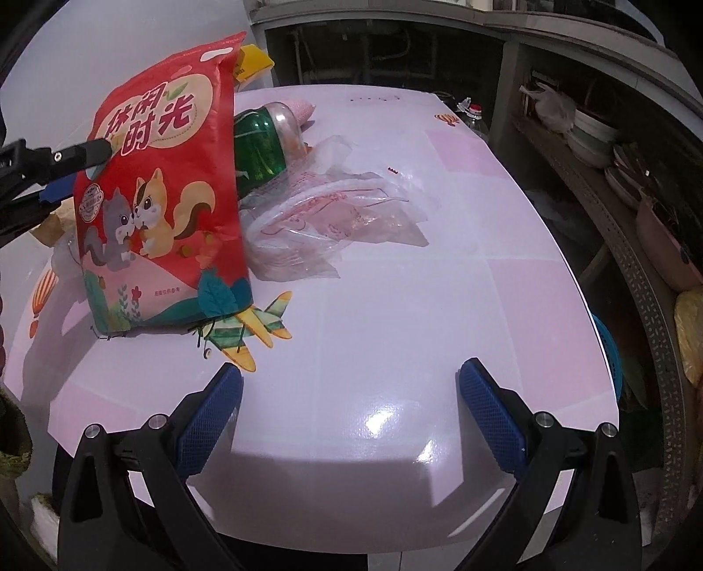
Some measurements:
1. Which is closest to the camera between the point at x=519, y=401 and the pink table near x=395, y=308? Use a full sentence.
Of the point at x=519, y=401 and the pink table near x=395, y=308, the shallower in depth is the point at x=519, y=401.
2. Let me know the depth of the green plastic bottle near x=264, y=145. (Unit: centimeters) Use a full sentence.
From the viewpoint of this photo, the green plastic bottle near x=264, y=145 is 15.1 centimeters away.
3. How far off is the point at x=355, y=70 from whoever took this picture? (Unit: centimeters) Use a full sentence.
From where the picture was taken, the point at x=355, y=70 is about 109.6 centimeters away.
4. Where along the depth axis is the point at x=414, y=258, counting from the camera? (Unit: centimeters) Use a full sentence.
The z-distance from the camera to the point at x=414, y=258 is 15.4 centimeters.
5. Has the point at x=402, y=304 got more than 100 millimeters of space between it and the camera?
Yes
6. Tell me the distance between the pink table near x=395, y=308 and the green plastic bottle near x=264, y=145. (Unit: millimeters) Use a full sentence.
The real-world distance between the pink table near x=395, y=308 and the green plastic bottle near x=264, y=145 is approximately 130 millimeters.
